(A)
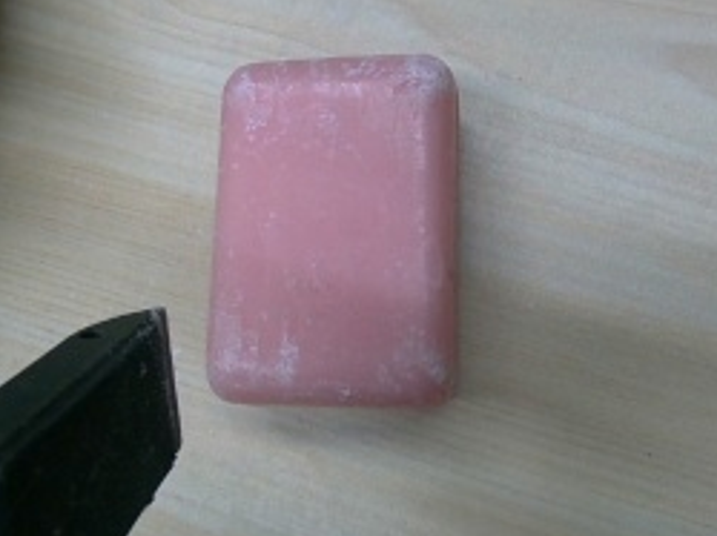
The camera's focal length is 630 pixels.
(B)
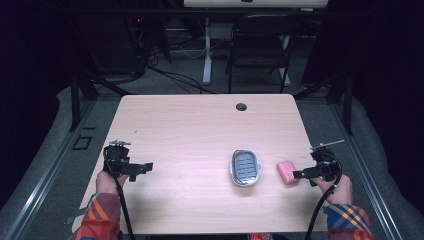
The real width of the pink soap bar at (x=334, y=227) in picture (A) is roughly 5.2 cm.
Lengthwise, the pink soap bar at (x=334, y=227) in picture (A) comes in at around 7.5 cm.
